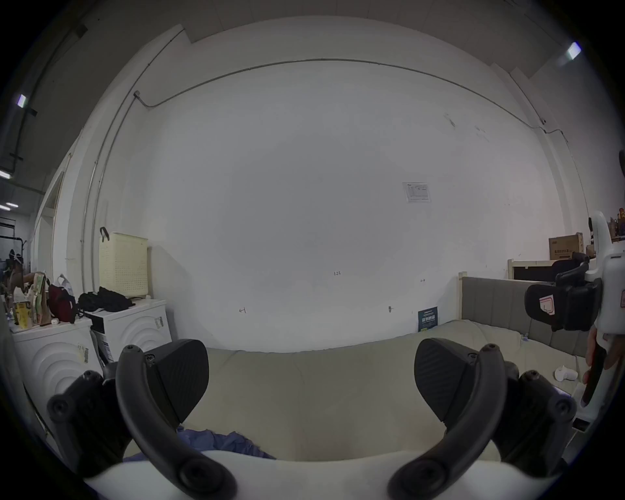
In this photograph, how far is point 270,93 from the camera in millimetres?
1256

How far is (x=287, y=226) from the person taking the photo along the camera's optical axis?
45.76 inches

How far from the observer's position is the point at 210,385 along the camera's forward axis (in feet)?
2.021

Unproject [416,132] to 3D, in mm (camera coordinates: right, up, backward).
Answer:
(868, 991, -1185)

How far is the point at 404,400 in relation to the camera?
45.9 centimetres

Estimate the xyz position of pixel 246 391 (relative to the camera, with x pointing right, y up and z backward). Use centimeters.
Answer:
(-28.4, -60.2, -61.1)

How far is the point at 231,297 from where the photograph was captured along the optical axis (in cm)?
114.2

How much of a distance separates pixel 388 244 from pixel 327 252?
0.400m

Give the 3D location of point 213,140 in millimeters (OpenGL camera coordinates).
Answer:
(-839, 935, -1234)

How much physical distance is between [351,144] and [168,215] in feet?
5.086

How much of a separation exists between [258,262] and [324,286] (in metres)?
0.441

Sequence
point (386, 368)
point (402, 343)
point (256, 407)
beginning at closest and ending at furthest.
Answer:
point (256, 407) → point (386, 368) → point (402, 343)

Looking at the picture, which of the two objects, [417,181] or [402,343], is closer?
[402,343]

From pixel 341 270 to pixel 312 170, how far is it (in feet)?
2.302

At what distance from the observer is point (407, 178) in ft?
3.818

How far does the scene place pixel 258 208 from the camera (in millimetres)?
1176

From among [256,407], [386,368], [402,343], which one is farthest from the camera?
[402,343]

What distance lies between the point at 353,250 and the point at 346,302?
1.092ft

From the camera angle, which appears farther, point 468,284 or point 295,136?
point 295,136

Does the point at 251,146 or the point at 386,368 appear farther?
the point at 251,146

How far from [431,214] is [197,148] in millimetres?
1949

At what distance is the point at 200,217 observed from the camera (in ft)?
3.898

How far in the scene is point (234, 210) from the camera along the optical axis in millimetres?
1182
